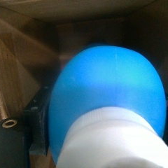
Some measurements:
is the surface at [2, 91] closer than 130 mm to the camera
Answer in JSON.
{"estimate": true}
What depth would a depth sensor at the camera report for the blue bottle at [108, 98] (millimeters)? Answer in JSON.
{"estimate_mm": 70}
Tell me the depth offset from the surface at [19, 22] to the surface at [125, 37]. Use millimeters. Answer in JSON.
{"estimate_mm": 112}
What's the range from the camera to the surface at [159, 15] (millimeters)? Answer in JSON.
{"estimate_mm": 105}
Depth estimate for the surface at [139, 45], please. Use millimeters. Answer in JSON.
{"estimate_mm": 150}
What's the camera depth reading for the surface at [167, 73] (millimeters)? Answer in JSON.
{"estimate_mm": 88}
